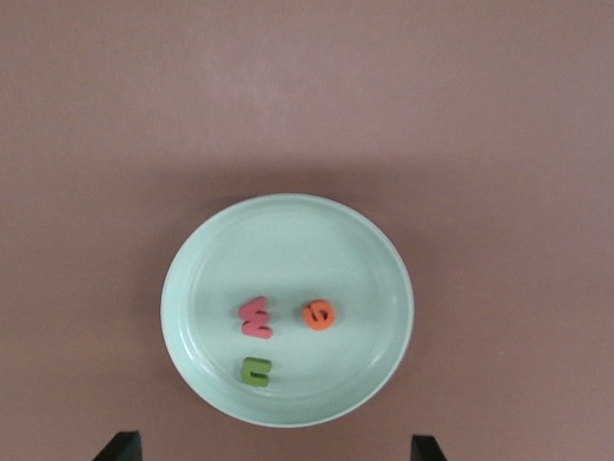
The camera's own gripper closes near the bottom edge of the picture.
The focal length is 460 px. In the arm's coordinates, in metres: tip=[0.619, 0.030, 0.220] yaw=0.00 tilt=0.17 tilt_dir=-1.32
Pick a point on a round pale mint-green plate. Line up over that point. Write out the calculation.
Round pale mint-green plate: at (292, 249)
Where the gripper would land: (283, 277)
Error right in the image ≈ 0.008 m
Error up in the image ≈ 0.024 m
Image right, in the arm's axes = (cos(yaw), sin(yaw)) = (cos(0.00), sin(0.00)) = (1.000, 0.000)
Image up, in the arm's axes = (-sin(yaw), cos(yaw)) = (0.000, 1.000)
Move = error right × image right + error up × image up = 0.008 × (1.000, 0.000) + 0.024 × (0.000, 1.000) = (0.008, 0.024) m
Goal = tip + move = (0.619, 0.030) + (0.008, 0.024) = (0.627, 0.054) m
Length of the move = √(0.008² + 0.024²) = 0.025 m
Already lined up (within 0.02 m)? 0.025 ≥ 0.02, so no
